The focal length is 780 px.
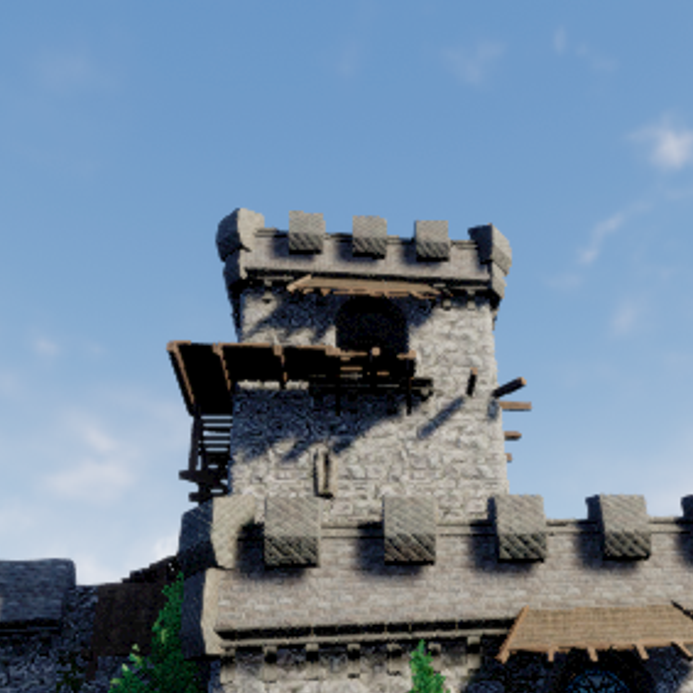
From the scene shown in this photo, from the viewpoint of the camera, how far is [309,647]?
1902 cm

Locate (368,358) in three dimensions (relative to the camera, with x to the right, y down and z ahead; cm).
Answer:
(96, 57, 2919)

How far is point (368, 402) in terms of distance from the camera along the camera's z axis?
3001 centimetres

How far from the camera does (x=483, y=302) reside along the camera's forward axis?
33.0 metres

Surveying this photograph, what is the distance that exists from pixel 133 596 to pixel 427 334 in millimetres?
16146

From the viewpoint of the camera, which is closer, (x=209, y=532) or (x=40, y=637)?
(x=209, y=532)

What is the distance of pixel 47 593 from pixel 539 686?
2217cm

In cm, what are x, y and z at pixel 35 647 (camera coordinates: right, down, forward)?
(-1190, 1201, 3248)

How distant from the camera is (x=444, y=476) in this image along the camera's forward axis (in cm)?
2813

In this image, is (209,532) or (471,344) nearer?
(209,532)

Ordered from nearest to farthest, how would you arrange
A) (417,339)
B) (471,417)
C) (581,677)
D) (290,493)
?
(581,677) → (290,493) → (471,417) → (417,339)

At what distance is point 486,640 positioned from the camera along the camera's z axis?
19.3m

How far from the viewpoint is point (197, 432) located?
31.2 m

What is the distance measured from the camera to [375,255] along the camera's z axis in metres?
33.4

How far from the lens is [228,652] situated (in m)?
19.1

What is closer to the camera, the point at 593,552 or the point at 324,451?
the point at 593,552

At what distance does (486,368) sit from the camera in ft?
102

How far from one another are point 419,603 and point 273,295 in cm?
1648

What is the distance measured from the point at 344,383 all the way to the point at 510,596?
12413 millimetres

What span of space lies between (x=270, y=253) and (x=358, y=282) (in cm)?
366

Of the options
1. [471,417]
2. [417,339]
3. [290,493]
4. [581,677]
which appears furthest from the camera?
[417,339]

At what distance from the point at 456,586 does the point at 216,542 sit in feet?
20.2

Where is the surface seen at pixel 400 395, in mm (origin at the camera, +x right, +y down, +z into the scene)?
(2161, 1953, 30210)
